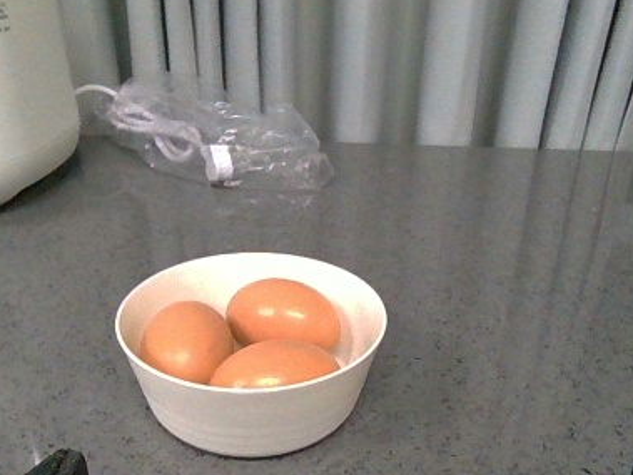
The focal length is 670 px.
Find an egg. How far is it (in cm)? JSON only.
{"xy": [187, 340], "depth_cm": 28.4}
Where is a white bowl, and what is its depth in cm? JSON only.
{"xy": [274, 422], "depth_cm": 25.9}
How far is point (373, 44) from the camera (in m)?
0.66
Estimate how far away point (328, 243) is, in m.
0.48
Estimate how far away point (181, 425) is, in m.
0.27
